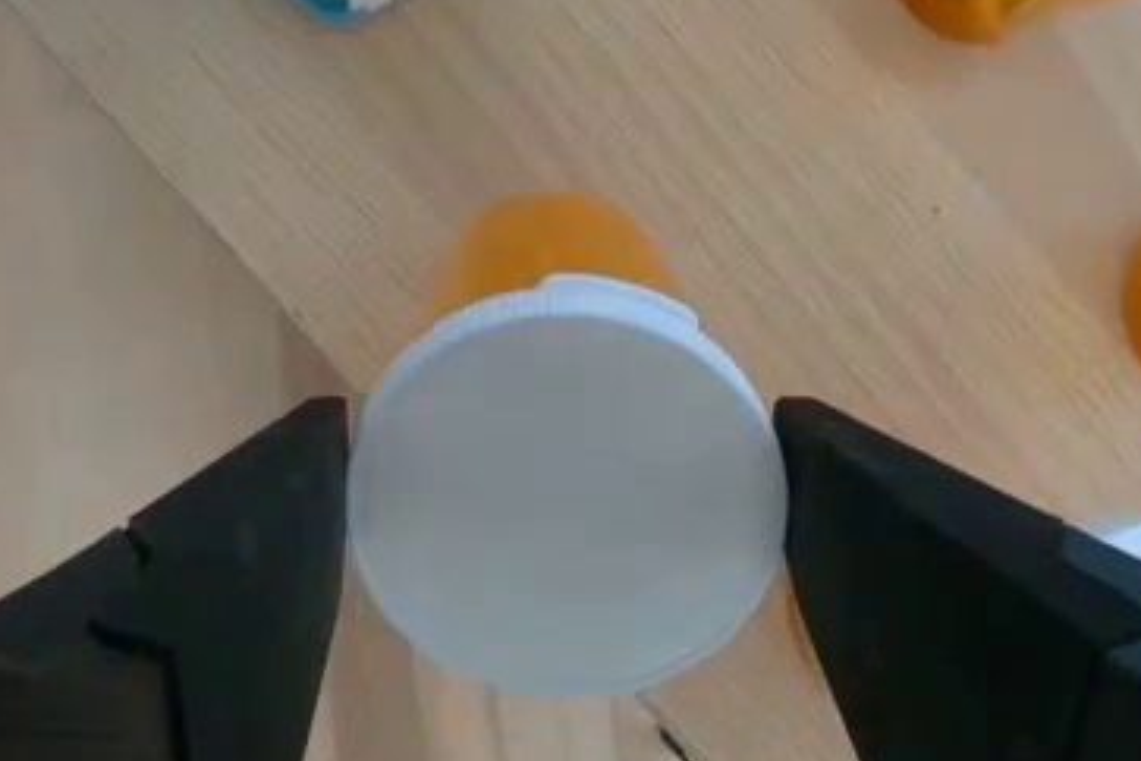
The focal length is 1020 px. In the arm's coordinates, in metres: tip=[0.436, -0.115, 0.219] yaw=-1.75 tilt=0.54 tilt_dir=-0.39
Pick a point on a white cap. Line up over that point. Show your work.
White cap: at (564, 460)
Where the gripper would land: (574, 433)
Offset right in the image ~ -0.003 m
Offset up in the image ~ -0.003 m
Image right, in the arm's axes = (cos(yaw), sin(yaw)) = (cos(-1.75), sin(-1.75)) = (-0.178, -0.984)
Image up, in the arm's axes = (-sin(yaw), cos(yaw)) = (0.984, -0.178)
Move = offset right * image right + offset up * image up = -0.003 * (-0.178, -0.984) + (-0.003) * (0.984, -0.178) = (-0.002, 0.003) m
Target = tip + move = (0.436, -0.115) + (-0.002, 0.003) = (0.434, -0.112) m
Length of the move = sqrt((-0.002)**2 + 0.003**2) = 0.004 m
Lined up already (within 0.02 m)? 0.004 < 0.02, so yes
